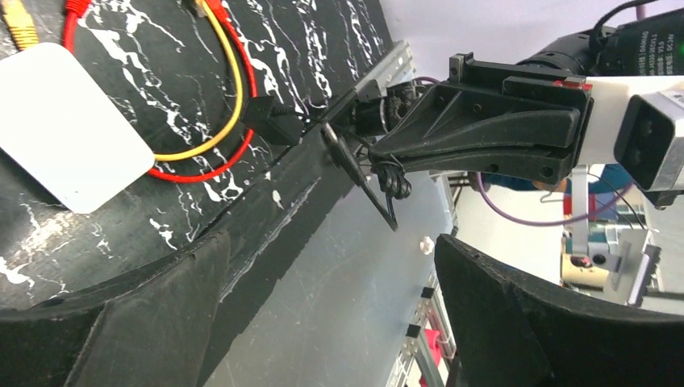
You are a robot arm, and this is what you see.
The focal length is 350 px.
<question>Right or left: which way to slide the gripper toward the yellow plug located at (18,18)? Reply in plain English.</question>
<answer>Hmm, left.</answer>
